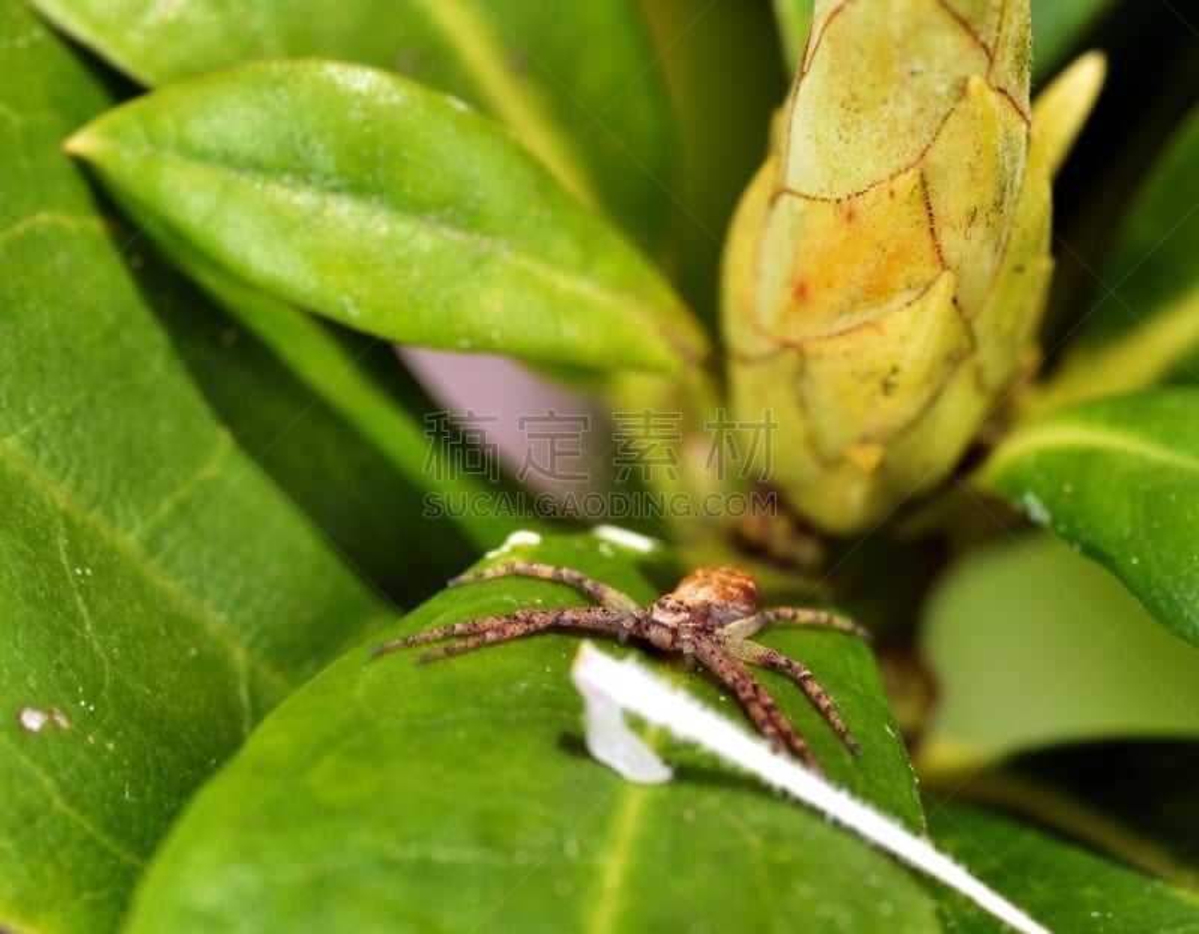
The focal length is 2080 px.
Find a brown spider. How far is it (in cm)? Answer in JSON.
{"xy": [669, 628], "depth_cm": 7.5}
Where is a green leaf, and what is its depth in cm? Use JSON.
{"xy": [388, 215], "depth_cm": 7.5}
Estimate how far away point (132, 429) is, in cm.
7.7
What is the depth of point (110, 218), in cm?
7.9
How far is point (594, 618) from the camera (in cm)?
7.2
